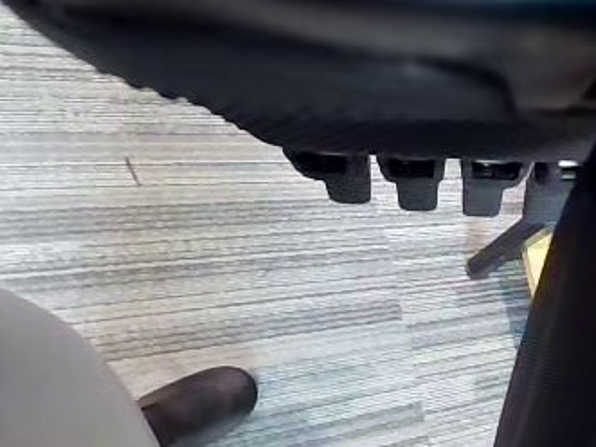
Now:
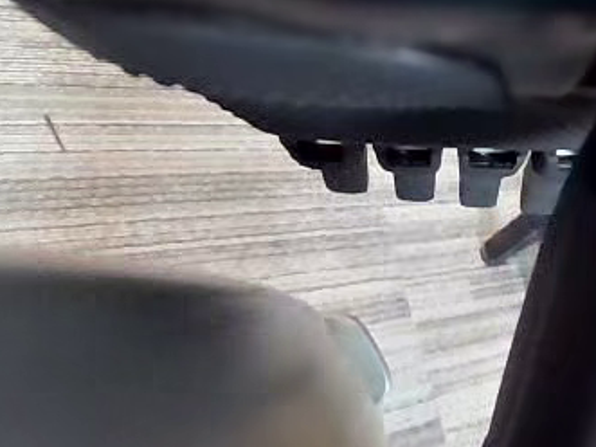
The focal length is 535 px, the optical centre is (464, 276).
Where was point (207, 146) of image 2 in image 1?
[245, 180]
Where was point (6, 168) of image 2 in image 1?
[96, 198]
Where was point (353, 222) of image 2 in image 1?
[360, 241]
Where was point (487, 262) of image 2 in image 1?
[470, 276]
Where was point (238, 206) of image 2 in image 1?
[267, 227]
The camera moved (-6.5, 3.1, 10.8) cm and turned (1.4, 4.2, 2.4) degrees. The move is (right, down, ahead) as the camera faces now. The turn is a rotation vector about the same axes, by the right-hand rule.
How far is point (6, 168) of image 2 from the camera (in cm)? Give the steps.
Match in image 1: (96, 198)
Lens distortion: small
With the camera's turn undone = (96, 198) rotated by (-1.4, -4.2, -2.4) degrees = (33, 224)
Parallax in y = 224 − 168 = 56 px
Pixels from centre = 224 − 276 = -52 px
Depth = (focal length × move down − pixels from centre × move ahead) / parallax = (535 × 3.1 − (-52) × 10.8) / 56 = (1658.5 − (-561.6)) / 56 = 2220.1 / 56 = 39.6 cm
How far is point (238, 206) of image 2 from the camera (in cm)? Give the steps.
Match in image 1: (267, 227)
Lens distortion: small
With the camera's turn undone = (267, 227) rotated by (-1.4, -4.2, -2.4) degrees = (220, 248)
Parallax in y = 248 − 206 = 42 px
Pixels from centre = 248 − 276 = -28 px
Depth = (focal length × move down − pixels from centre × move ahead) / parallax = (535 × 3.1 − (-28) × 10.8) / 42 = (1658.5 − (-302.4)) / 42 = 1960.9 / 42 = 46.7 cm
